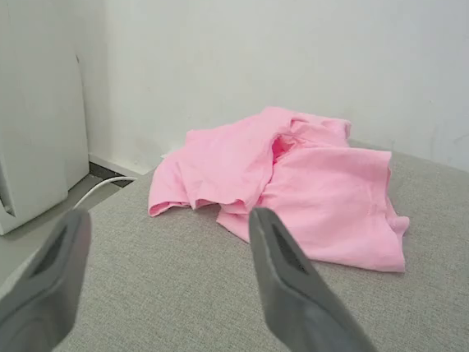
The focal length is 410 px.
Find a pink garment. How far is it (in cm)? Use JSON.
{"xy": [275, 160], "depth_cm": 38.8}
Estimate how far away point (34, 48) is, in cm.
81.7
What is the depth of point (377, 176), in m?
0.349
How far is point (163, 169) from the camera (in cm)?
44.2
